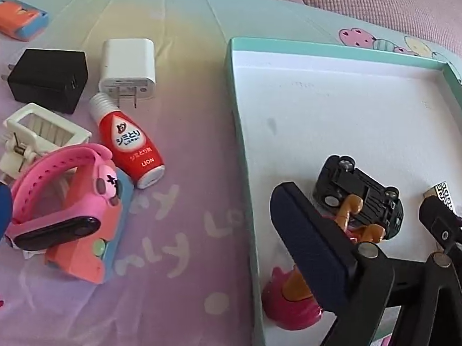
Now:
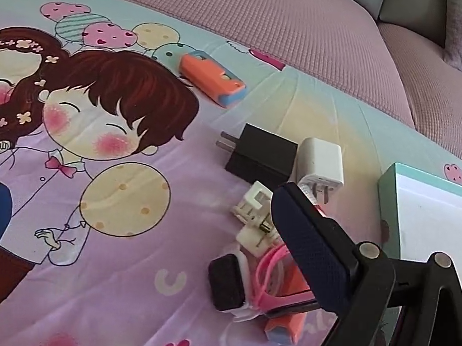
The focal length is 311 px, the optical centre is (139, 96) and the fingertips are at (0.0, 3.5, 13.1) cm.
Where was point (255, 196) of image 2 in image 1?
[20, 119]
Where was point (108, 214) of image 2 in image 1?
out of view
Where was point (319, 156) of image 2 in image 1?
[115, 57]
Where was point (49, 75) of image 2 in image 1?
out of view
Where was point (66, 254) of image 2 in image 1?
out of view
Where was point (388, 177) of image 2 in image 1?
[229, 57]
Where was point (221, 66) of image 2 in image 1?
[19, 3]
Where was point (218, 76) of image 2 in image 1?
[14, 13]
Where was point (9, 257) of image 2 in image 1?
out of view
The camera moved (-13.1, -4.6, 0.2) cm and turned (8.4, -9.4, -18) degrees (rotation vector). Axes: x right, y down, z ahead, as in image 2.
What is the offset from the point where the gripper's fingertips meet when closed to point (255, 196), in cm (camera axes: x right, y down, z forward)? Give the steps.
In image 1: (20, 119)
Lens distortion: too large to triangulate
Depth by eye ≈ 19.9 cm
Right of the camera ≈ 8.2 cm
Down from the camera ≈ 7.0 cm
Offset = (right, down, depth) - fingertips = (8.2, 7.0, 19.9) - (0.0, 3.5, 13.1) = (8.2, 3.5, 6.8) cm
Would closing now pinch that exact spot? no
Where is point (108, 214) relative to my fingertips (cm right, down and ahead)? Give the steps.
In image 1: out of view, so can't triangulate
Depth by eye ≈ 20.9 cm
Right of the camera ≈ -2.2 cm
Down from the camera ≈ 8.4 cm
Offset = (right, down, depth) - fingertips = (-2.2, 8.4, 20.9) - (0.0, 3.5, 13.1) = (-2.2, 4.9, 7.8) cm
Would closing now pinch that exact spot? no
